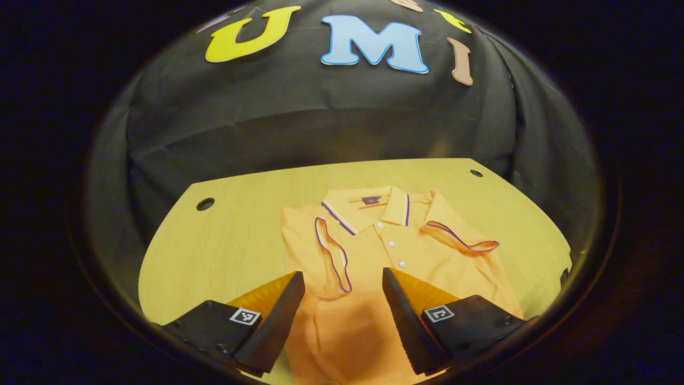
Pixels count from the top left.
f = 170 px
Input: Estimate the true distance between the point at x=334, y=278 and the point at x=319, y=289. Use cm. Leave out the unit.
Output: 2.5
Input: I want to know how far the point at x=334, y=278 is from the camera. Use cm. Leave out the unit.
Output: 19.5
Input: Quick one: depth of the point at x=225, y=100? Use cm. Leave out the unit.
Output: 37.4
Input: Depth estimate for the point at x=352, y=203, please. Use cm. Leave out the unit.
Output: 31.9
Input: How far is the point at x=355, y=207 from the point at x=225, y=100? Use cm. Leave out the unit.
Output: 55.8
Input: In this image, is the point at x=280, y=176 over 34 cm away from the camera?
Output: Yep.
Input: Distance of the point at x=446, y=177 from the lens? Use cm. Leave out the unit.
Output: 44.1
Input: Along the viewing direction, how far away is the point at x=319, y=289? Use cm. Leave out the unit.
Output: 18.1
